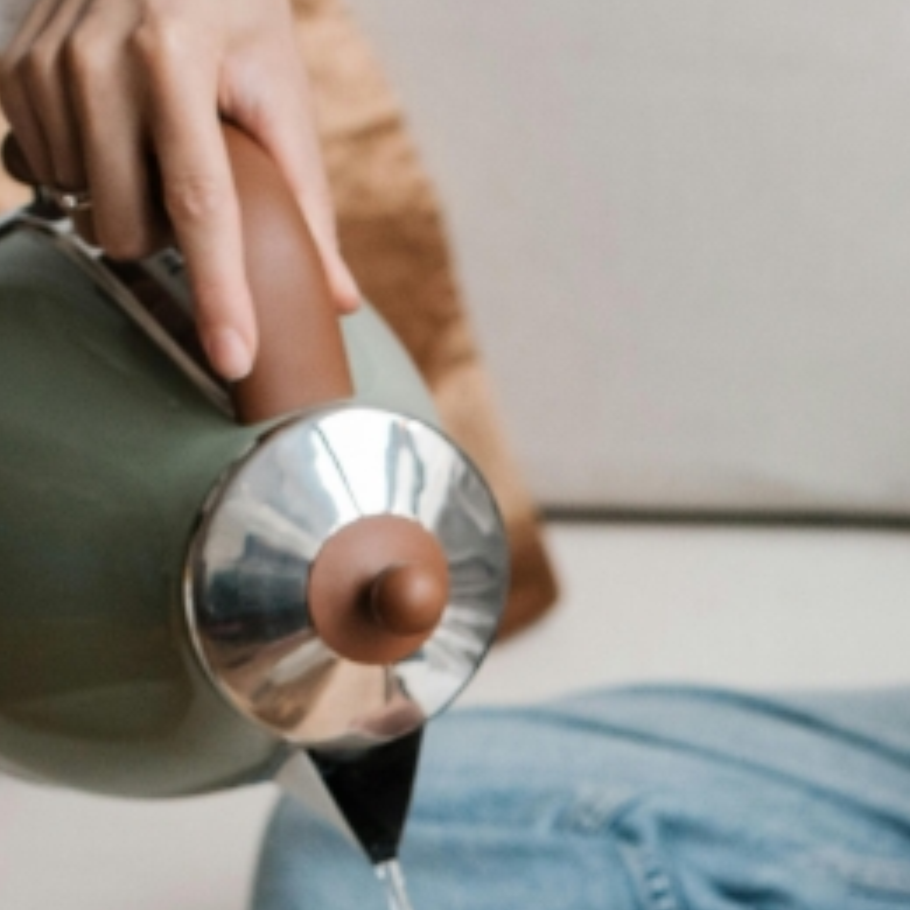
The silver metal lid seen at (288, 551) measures 8.8 centimetres across.
